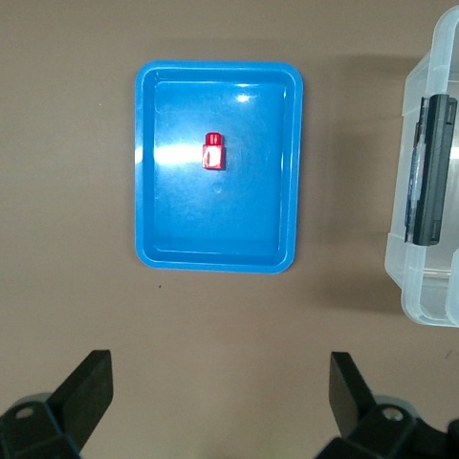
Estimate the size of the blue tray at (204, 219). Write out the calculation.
Actual size: about 32.8 cm
Edges: (216, 270), (219, 62)
Apparent size = sqrt((219 - 216)^2 + (270 - 62)^2) = 208 px
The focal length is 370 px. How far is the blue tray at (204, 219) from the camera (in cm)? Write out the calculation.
Depth = focal length * actual size / apparent size = 370 * 32.8 / 208 = 58.3 cm
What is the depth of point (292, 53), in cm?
59.1
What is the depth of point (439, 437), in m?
0.101
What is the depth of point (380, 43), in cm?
58.2
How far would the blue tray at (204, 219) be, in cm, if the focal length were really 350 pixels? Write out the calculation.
Depth = focal length * actual size / apparent size = 350 * 32.8 / 208 = 55.2 cm
